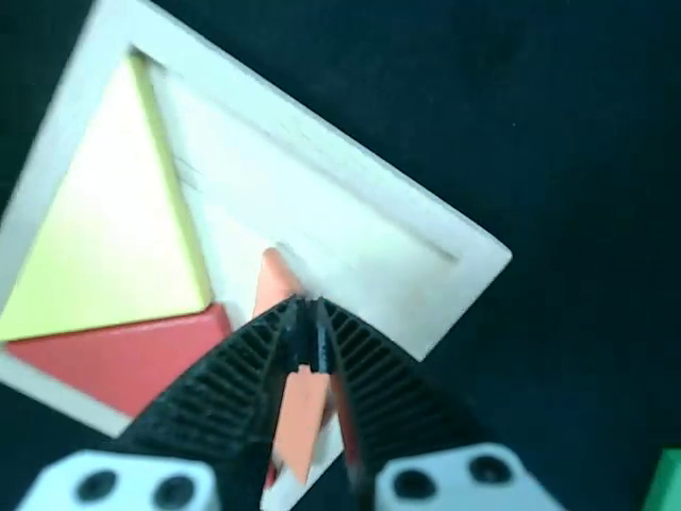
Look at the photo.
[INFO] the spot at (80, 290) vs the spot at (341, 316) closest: the spot at (341, 316)
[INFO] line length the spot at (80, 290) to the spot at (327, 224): 2.9 inches
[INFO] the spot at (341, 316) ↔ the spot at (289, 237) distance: 1.2 inches
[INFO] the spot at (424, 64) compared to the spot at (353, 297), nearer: the spot at (424, 64)
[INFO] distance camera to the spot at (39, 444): 6.6 inches
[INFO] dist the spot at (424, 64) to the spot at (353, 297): 2.7 inches
